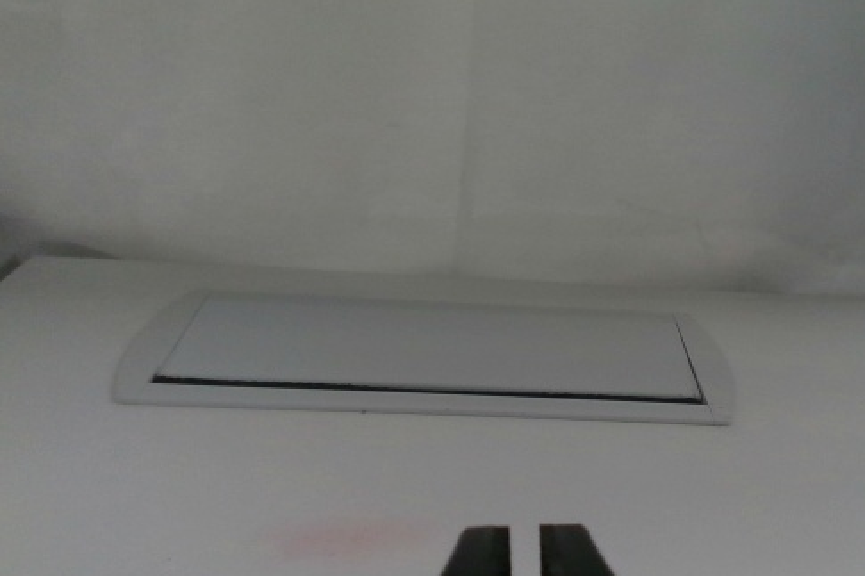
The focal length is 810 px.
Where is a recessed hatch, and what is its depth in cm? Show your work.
Location: (279, 352)
Edges: (131, 346), (726, 367)
Apparent span = √((726 - 131)² + (367 - 346)²) = 595 px
Physical span ≈ 34.4 cm
Distance = focal length · physical span / apparent span = 810 · 34.4 / 595 = 46.8 cm
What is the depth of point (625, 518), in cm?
36.9
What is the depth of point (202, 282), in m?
0.53
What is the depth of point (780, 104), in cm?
51.5
